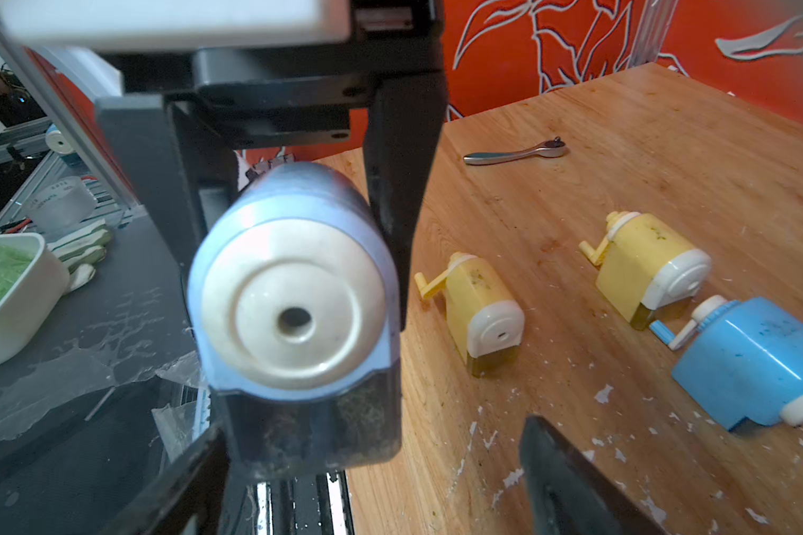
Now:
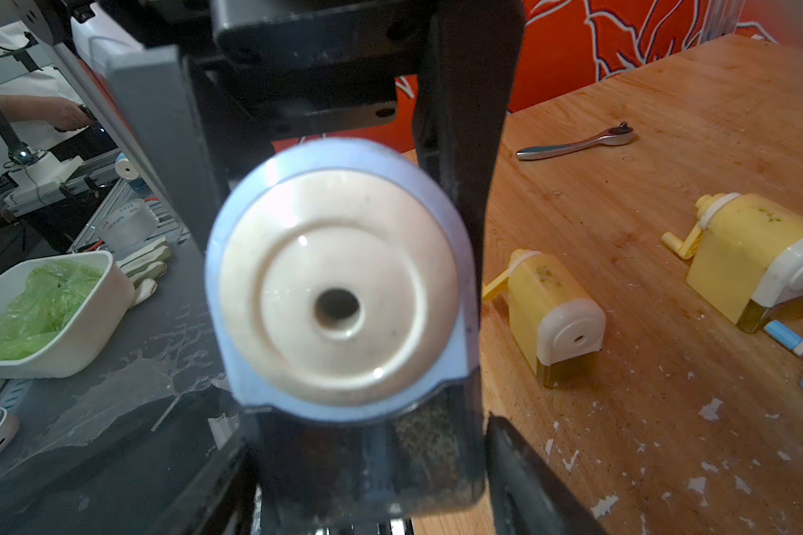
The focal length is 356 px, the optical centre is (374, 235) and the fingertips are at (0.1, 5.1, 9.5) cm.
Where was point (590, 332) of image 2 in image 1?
[511, 329]
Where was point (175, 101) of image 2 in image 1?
[159, 141]
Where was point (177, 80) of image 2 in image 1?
[162, 124]
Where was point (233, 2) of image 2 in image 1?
[213, 63]
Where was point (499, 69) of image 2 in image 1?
[429, 133]
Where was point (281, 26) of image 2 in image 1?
[254, 86]
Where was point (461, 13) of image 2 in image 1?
[400, 90]
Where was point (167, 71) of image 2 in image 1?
[153, 116]
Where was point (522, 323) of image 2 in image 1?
[456, 319]
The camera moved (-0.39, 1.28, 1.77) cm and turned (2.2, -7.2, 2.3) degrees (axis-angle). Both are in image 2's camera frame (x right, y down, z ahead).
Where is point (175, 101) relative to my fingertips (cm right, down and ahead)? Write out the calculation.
Match in image 1: (159, 141)
Lens distortion: small
Corrected for the turn = (159, 141) rotated by (-2.2, 7.2, -2.3) degrees = (215, 168)
Disparity in y = 168 - 101 = 67 px
Pixels from centre = 168 - 235 = -67 px
Depth = (focal length * move down - pixels from centre * move ahead) / disparity = (356 * 1.28 - (-67) * 1.77) / 67 = (455.68 - (-118.59)) / 67 = 574.27 / 67 = 8.6 cm
Right of the camera ≈ -4.8 cm
Down from the camera ≈ -3.0 cm
Offset = (right, down, depth) - fingertips = (-4.8, -3.0, 8.6) - (0.1, 5.1, 9.5) = (-4.9, -8.1, -0.9) cm
Between the fingers? no
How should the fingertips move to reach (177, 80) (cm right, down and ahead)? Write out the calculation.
Match in image 1: (162, 124)
Lens distortion: small
Corrected for the turn = (162, 124) rotated by (-2.2, 7.2, -2.3) degrees = (217, 152)
Disparity in y = 152 - 80 = 72 px
Pixels from centre = 152 - 235 = -83 px
Depth = (focal length * move down - pixels from centre * move ahead) / disparity = (356 * 1.28 - (-83) * 1.77) / 72 = (455.68 - (-146.91)) / 72 = 602.59 / 72 = 8.4 cm
Right of the camera ≈ -4.6 cm
Down from the camera ≈ -3.4 cm
Offset = (right, down, depth) - fingertips = (-4.6, -3.4, 8.4) - (0.1, 5.1, 9.5) = (-4.7, -8.5, -1.1) cm
Between the fingers? no
